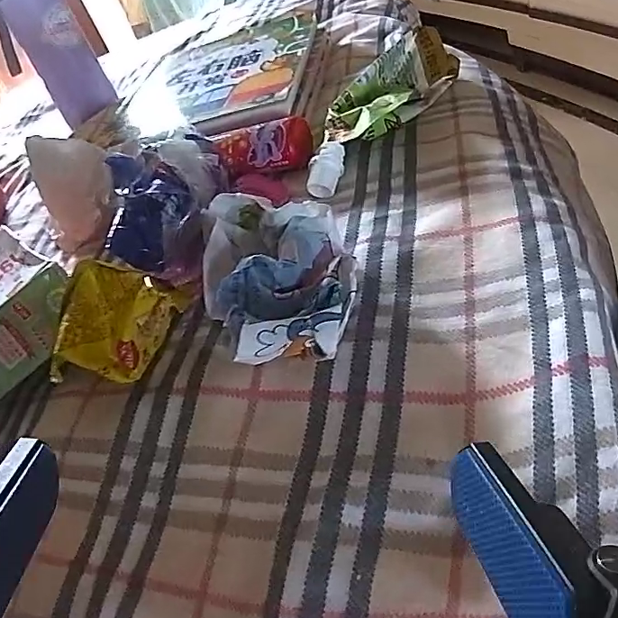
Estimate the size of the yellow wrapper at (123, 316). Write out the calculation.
Actual size ≈ 4.5 cm
Edges: (107, 381), (136, 270)
Apparent size = sqrt((136 - 107)^2 + (381 - 270)^2) = 115 px
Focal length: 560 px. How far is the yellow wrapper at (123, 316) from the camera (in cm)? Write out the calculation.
Depth = focal length * actual size / apparent size = 560 * 4.5 / 115 = 21.9 cm
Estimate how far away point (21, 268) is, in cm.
29.4
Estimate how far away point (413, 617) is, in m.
0.126
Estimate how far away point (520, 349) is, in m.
0.169
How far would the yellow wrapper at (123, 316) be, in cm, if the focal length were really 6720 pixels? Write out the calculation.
Depth = focal length * actual size / apparent size = 6720 * 4.5 / 115 = 263.0 cm
